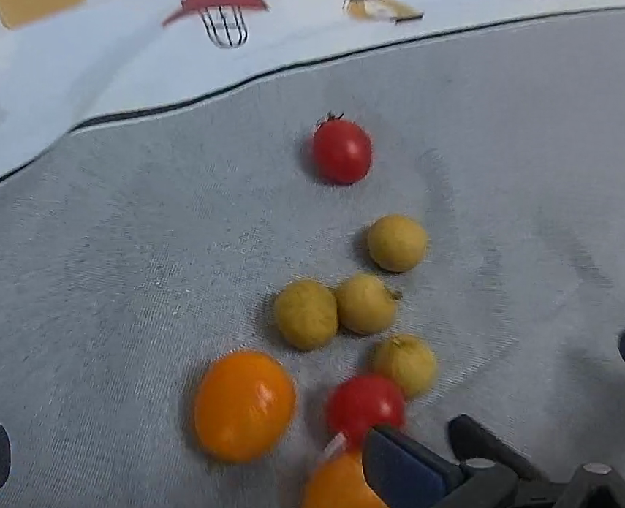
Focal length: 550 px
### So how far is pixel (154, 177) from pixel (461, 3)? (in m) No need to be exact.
Roughly 0.32 m in a straight line.

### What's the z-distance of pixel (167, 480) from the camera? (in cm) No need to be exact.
Depth: 18 cm.

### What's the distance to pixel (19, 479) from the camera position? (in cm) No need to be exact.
I'd say 16 cm.

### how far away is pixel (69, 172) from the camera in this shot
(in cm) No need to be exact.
24 cm, roughly.

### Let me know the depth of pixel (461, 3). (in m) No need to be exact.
0.42 m from the camera.

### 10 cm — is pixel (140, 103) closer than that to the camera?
No

